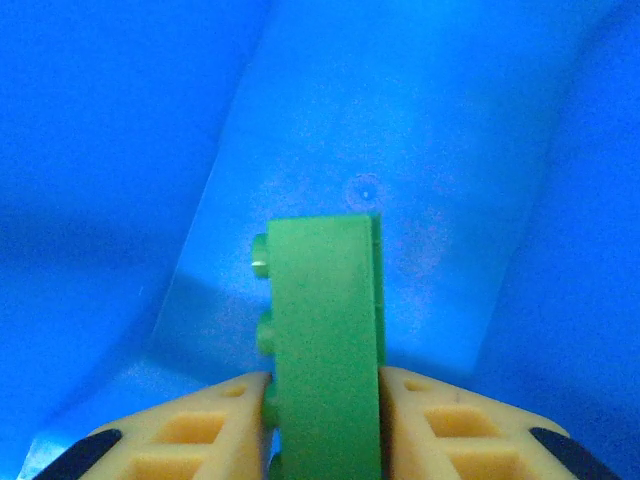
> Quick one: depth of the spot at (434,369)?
Around 15.3 centimetres.
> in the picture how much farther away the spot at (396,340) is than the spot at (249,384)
Around 7.2 centimetres.
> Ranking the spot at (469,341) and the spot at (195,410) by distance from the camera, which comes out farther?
The spot at (469,341).
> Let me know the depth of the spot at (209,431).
Around 7.1 centimetres.
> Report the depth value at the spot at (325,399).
Around 7.5 centimetres.
